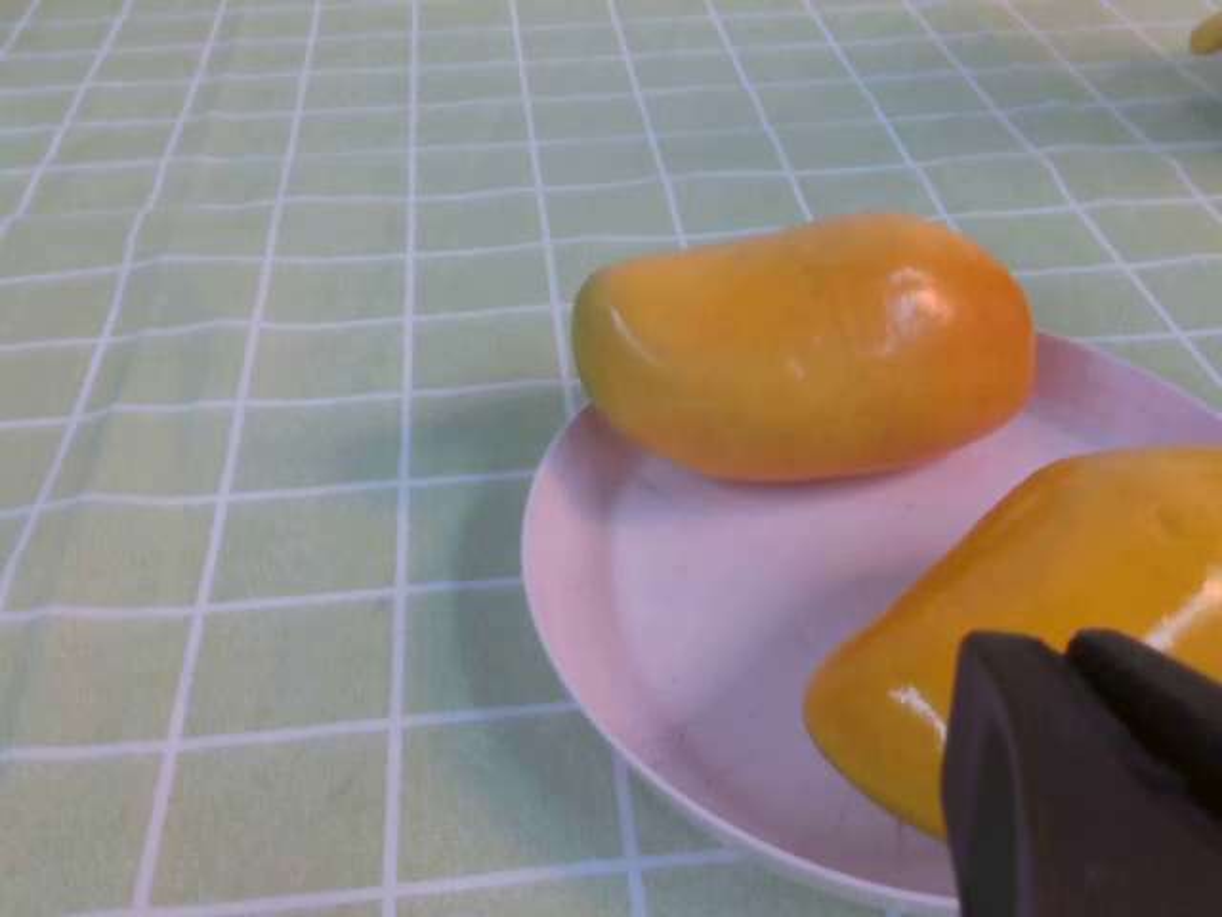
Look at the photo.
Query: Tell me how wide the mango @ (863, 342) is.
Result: 62 mm
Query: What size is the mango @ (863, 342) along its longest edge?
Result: 109 mm
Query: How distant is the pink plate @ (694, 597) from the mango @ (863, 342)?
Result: 72 mm
